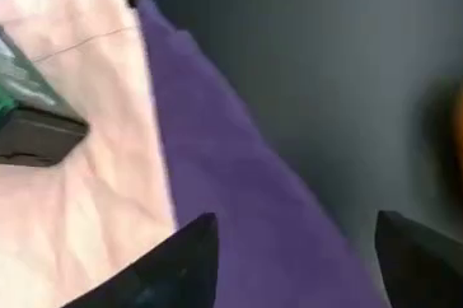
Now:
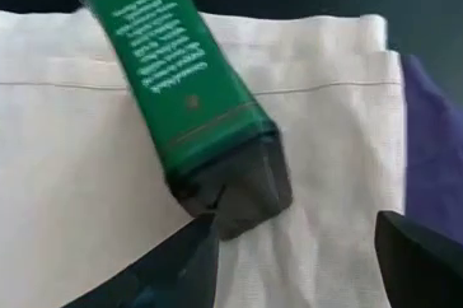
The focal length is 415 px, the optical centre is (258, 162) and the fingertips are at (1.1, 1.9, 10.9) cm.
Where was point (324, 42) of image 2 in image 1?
[80, 3]
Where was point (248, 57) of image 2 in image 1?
[30, 28]
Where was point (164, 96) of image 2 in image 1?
out of view
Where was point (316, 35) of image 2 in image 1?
out of view
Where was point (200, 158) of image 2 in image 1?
out of view
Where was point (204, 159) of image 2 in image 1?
out of view
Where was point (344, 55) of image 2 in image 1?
[93, 12]
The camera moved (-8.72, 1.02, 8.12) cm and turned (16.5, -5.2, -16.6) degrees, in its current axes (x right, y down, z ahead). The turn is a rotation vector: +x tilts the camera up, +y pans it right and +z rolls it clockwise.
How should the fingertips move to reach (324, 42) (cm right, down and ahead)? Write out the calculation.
Same point in image 1: (80, 3)
Lens distortion: small
Corrected for the turn = (80, 3) rotated by (-16.5, 5.2, 16.6) degrees = (165, 97)
Parallax in x = 165 - 324 = -159 px
Pixels from centre = 165 - 258 = -93 px
Depth = (focal length * move right - pixels from centre * move ahead) / parallax = (415 * (-8.72) - (-93) * 8.12) / (-159) = (-3618.8 - (-755.16)) / (-159) = -2863.64 / (-159) = 18.0 cm
Right of the camera = (x - centre x) * depth / focal length = (324 - 258) * 18.0 / 415 = 2.9 cm
Down from the camera = (y - centre y) * depth / focal length = (42 - 162) * 18.0 / 415 = -5.2 cm
From the fingertips = (right, down, depth) - fingertips = (2.9, -5.2, 18.0) - (1.1, 1.9, 10.9) = (1.8, -7.1, 7.1) cm
Between the fingers? no
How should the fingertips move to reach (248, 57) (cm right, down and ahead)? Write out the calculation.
Same point in image 1: (30, 28)
Lens distortion: small
Corrected for the turn = (30, 28) rotated by (-16.5, 5.2, 16.6) degrees = (115, 106)
Parallax in x = 115 - 248 = -133 px
Pixels from centre = 115 - 258 = -143 px
Depth = (focal length * move right - pixels from centre * move ahead) / parallax = (415 * (-8.72) - (-143) * 8.12) / (-133) = (-3618.8 - (-1161.16)) / (-133) = -2457.64 / (-133) = 18.5 cm
Right of the camera = (x - centre x) * depth / focal length = (248 - 258) * 18.5 / 415 = -0.4 cm
Down from the camera = (y - centre y) * depth / focal length = (57 - 162) * 18.5 / 415 = -4.7 cm
From the fingertips = (right, down, depth) - fingertips = (-0.4, -4.7, 18.5) - (1.1, 1.9, 10.9) = (-1.5, -6.6, 7.6) cm
Between the fingers? no
